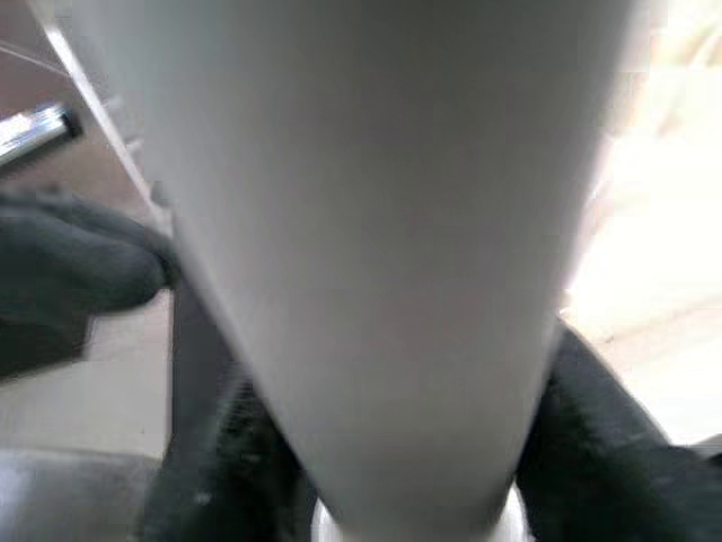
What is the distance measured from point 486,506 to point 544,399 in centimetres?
1.8

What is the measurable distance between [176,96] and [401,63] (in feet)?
0.062

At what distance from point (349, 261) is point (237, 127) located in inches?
0.61

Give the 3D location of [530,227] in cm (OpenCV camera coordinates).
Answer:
(1.6, -0.4, 4.4)

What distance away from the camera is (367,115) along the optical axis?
0.122ft

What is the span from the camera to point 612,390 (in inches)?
2.38

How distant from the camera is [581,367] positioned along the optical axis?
0.203 ft

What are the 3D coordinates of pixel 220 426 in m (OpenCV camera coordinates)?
(-0.019, 0.021, 0.060)

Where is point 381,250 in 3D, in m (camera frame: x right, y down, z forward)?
(0.002, -0.002, 0.043)

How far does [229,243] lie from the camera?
0.156 feet

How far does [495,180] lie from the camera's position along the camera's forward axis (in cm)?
4.1

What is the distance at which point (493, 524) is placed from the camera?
2.83 inches

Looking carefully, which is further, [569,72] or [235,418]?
[235,418]

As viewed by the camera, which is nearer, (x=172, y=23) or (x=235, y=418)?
(x=172, y=23)

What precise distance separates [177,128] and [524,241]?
3.4 cm

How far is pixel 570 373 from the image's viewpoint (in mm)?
61

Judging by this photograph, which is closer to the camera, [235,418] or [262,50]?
[262,50]

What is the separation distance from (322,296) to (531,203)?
2.2cm

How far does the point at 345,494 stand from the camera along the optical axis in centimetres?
6.1

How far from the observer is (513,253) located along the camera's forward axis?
1.79 inches

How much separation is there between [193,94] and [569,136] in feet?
0.107
